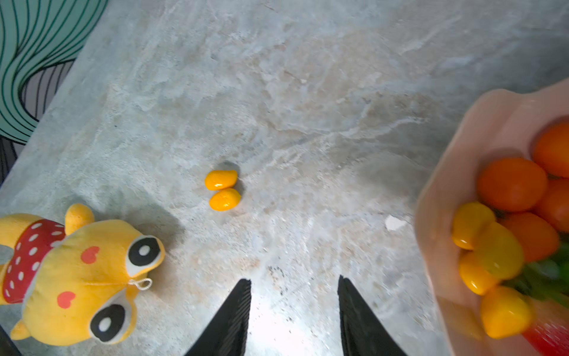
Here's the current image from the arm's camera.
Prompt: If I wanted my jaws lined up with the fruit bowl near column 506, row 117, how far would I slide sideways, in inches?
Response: Roughly 7.1 in to the right.

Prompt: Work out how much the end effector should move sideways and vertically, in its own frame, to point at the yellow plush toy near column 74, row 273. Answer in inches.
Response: It's 8.0 in to the left and 2.9 in down in the gripper's frame.

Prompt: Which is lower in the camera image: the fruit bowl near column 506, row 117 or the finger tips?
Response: In the camera image, the finger tips appear lower than the fruit bowl near column 506, row 117.

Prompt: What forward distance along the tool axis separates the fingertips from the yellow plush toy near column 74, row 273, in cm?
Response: About 6.9 cm along the axis.

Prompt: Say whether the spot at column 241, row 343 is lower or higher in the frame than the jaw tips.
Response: The spot at column 241, row 343 is lower in the frame.

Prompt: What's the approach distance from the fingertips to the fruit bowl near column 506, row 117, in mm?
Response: 104 mm ahead.

